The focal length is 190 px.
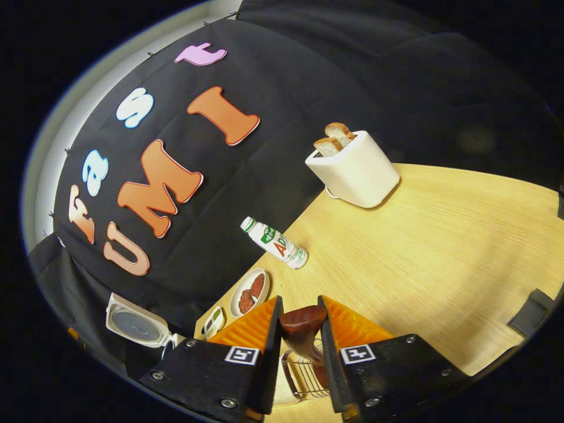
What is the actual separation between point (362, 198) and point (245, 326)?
326 millimetres

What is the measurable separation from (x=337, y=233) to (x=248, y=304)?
336mm

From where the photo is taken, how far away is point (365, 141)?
0.291m

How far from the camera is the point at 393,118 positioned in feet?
2.037

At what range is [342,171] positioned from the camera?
31.7 cm

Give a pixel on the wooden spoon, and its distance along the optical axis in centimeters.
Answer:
[302,328], 9.6 centimeters

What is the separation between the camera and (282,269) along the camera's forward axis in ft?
1.658

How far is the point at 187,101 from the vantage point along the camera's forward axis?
565 millimetres

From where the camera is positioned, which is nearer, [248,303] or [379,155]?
[379,155]

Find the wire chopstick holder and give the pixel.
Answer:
(298, 376)

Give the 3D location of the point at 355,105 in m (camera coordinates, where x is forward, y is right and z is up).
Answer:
(0.671, 0.313, 0.540)

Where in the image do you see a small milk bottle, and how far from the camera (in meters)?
[274,241], 0.402 meters

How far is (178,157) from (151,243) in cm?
44.7

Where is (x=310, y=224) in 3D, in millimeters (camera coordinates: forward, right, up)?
(556, 84, -44)

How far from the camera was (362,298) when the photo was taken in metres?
0.242

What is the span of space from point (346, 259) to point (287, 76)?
2.612 ft

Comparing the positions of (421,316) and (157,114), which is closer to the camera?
(421,316)

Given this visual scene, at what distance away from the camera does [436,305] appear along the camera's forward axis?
13.8 centimetres

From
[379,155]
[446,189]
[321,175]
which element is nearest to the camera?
[446,189]

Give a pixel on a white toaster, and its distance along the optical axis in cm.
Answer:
[353, 169], 30.8 cm

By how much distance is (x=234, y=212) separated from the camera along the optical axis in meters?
0.725
